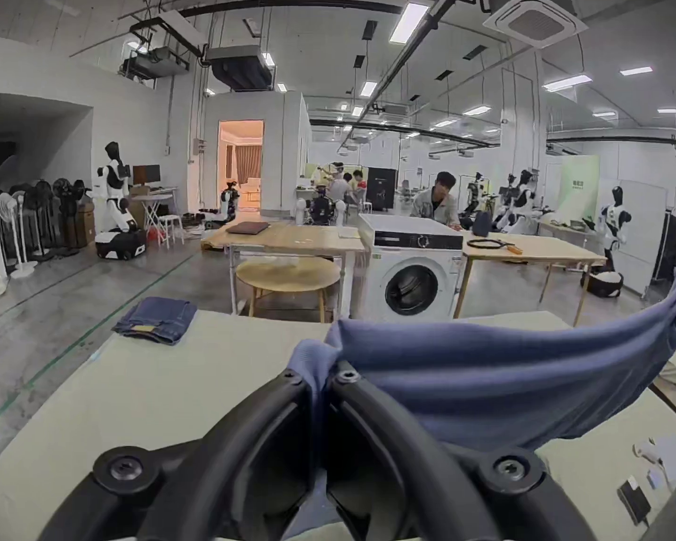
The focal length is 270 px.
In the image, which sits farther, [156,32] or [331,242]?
[156,32]

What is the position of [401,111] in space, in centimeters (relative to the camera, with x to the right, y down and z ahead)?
(218.3, -512.0, 763.9)

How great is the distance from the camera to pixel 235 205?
346.1 centimetres

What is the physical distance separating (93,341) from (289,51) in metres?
8.753

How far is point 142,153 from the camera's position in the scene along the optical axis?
4057 millimetres

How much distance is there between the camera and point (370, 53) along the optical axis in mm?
6373

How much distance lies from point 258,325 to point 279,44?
8.339m

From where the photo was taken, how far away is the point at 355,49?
6229 mm

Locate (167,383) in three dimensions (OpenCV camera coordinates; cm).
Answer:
(-45.5, 32.5, 60.2)

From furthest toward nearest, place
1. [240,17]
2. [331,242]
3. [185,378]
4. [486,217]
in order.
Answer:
[240,17] > [486,217] > [331,242] > [185,378]

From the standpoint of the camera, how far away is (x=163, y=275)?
8.391 feet

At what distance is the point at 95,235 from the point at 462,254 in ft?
16.729

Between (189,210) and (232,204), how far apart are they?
8.820 feet

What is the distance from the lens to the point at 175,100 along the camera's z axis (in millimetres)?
4313

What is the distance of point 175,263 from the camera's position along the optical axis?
2931mm

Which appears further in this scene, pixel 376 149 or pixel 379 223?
pixel 376 149

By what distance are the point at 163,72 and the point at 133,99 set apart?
94.8cm

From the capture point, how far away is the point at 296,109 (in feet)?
17.734

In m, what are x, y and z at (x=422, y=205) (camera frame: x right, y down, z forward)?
(0.867, -0.647, 2.601)

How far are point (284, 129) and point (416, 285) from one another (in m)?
5.384

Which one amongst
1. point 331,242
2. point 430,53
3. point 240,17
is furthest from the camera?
point 430,53

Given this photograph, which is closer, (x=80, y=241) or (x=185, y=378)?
(x=185, y=378)

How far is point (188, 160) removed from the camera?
4.875 m
